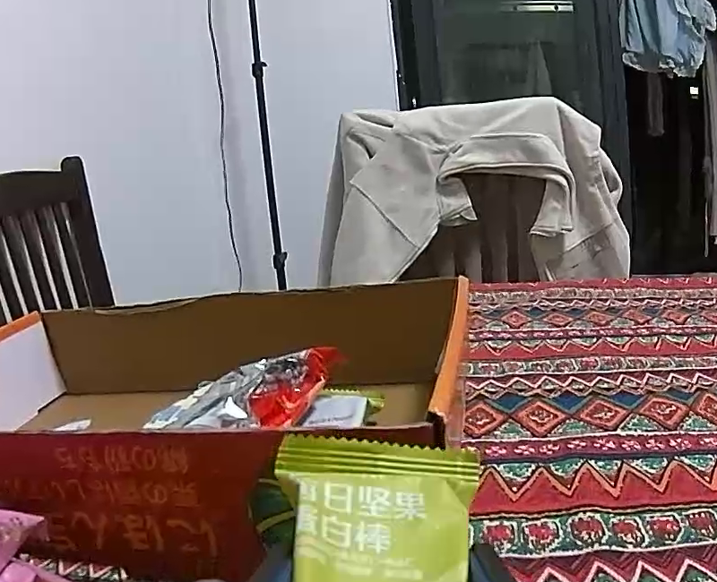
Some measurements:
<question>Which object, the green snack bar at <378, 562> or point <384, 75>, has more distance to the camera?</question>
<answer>point <384, 75></answer>
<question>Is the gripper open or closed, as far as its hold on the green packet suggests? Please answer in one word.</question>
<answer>Closed</answer>
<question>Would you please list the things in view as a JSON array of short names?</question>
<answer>["green snack packet", "open cardboard box", "red and silver wrapper", "green and white packet", "pink wrapper", "red patterned tablecloth", "beige garment", "dark wooden chair", "black pole", "cable", "hanging clothes"]</answer>
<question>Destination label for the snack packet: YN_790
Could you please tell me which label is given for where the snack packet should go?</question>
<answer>YN_790</answer>
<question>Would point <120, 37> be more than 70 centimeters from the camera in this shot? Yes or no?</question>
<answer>yes</answer>
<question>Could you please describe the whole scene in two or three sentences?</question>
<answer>An open cardboard box with a few wrapped items inside sits on a table covered with a red patterned cloth, and a green snack packet with Chinese writing is in the foreground. Behind the table, a beige garment is draped over a chair, and part of another dark chair is visible on the left. A thin black pole and a cable run along the pale wall, and some clothes hang at the upper right.</answer>
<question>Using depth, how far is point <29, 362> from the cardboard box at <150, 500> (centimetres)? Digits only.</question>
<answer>28.8</answer>
